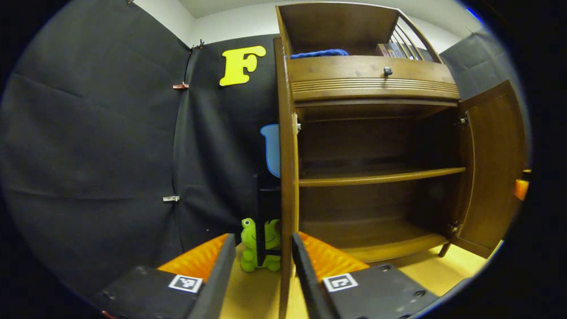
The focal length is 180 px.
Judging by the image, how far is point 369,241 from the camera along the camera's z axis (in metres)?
0.570

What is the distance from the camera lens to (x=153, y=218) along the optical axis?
0.654 metres

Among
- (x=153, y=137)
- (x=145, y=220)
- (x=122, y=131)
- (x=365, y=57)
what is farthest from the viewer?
(x=153, y=137)

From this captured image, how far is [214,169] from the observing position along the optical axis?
950 mm

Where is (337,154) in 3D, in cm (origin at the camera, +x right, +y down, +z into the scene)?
(24.5, -2.4, 78.4)

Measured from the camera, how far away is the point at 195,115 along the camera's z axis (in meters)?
0.936

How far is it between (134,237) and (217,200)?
1.755 ft

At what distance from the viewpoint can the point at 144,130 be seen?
631mm

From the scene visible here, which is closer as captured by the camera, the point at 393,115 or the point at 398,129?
the point at 393,115

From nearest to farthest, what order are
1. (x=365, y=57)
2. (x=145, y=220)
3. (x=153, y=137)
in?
(x=365, y=57)
(x=145, y=220)
(x=153, y=137)

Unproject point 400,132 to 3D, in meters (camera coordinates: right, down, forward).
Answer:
(0.569, -0.136, 0.729)

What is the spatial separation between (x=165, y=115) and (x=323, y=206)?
0.959 m

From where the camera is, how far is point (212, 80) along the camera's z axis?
0.945 m

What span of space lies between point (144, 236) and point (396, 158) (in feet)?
4.090

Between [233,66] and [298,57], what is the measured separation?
0.641 metres

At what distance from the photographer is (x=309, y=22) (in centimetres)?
60.9

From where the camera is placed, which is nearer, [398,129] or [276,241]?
[276,241]

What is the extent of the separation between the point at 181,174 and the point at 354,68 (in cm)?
97.5

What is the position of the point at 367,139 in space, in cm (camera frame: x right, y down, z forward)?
(38.9, -9.7, 76.0)

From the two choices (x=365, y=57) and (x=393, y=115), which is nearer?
(x=365, y=57)

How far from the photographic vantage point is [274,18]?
3.429 ft

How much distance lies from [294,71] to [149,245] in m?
1.015

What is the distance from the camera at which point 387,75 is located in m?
0.395
